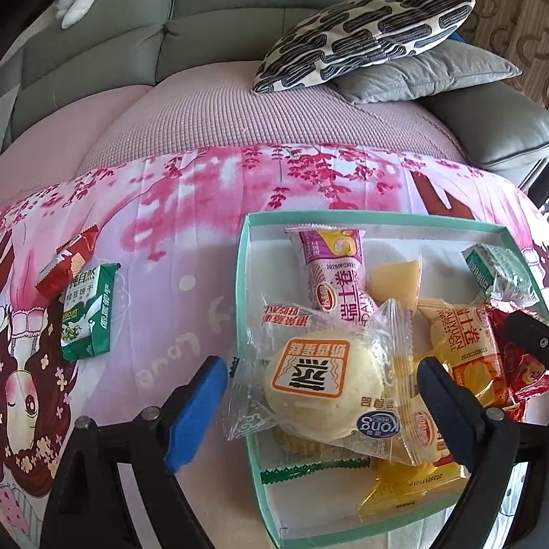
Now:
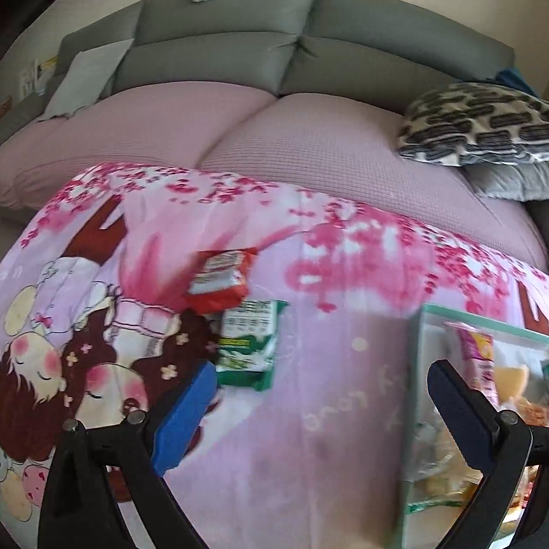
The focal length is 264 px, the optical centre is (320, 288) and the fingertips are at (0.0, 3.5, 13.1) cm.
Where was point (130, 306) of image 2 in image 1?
[19, 317]
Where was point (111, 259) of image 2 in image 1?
[6, 285]
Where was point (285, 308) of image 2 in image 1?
[118, 270]
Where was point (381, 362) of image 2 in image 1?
[214, 295]
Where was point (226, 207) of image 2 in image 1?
[81, 201]
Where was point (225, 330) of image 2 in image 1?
[65, 306]
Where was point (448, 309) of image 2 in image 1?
[288, 213]
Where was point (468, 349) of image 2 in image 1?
[312, 250]
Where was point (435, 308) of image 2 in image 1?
[266, 216]
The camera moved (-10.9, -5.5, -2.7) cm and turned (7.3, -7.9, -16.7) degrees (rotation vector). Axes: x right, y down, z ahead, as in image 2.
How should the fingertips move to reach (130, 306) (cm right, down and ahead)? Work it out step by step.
In image 1: (19, 317)
Lens distortion: too large to triangulate
Depth ~ 19.6 cm
Right of the camera ~ -17.5 cm
Down from the camera ~ 1.6 cm
Offset = (right, down, depth) - fingertips = (-17.5, 1.6, 19.6) - (0.0, 3.5, 13.1) = (-17.5, -1.9, 6.5) cm
If I closed now, would that point be between the fingertips? no
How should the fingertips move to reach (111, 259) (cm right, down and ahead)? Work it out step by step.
In image 1: (6, 285)
Lens distortion: too large to triangulate
Depth ~ 20.9 cm
Right of the camera ~ -21.7 cm
Down from the camera ~ -3.0 cm
Offset = (right, down, depth) - fingertips = (-21.7, -3.0, 20.9) - (0.0, 3.5, 13.1) = (-21.7, -6.5, 7.8) cm
If I closed now, would that point be between the fingertips? no
